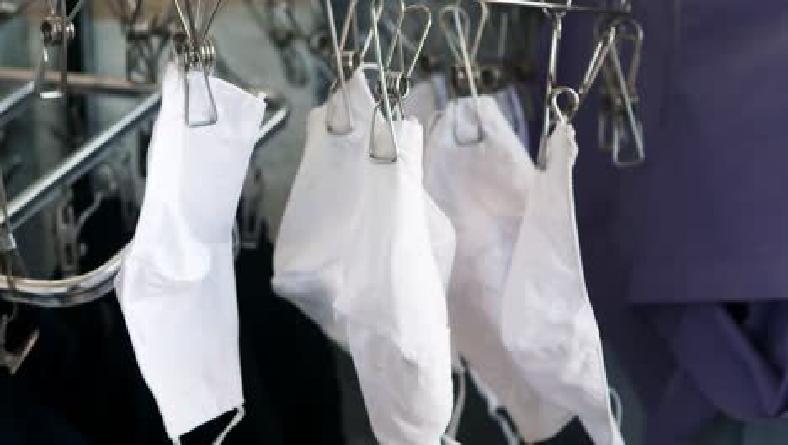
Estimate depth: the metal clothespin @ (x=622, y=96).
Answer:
Approx. 70.0 cm
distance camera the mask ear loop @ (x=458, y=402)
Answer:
Approx. 69.3 cm
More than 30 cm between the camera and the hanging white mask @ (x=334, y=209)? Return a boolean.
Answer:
True
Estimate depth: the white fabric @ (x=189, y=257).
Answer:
Approx. 58.0 cm
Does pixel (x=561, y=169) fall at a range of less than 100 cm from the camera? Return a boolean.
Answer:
True
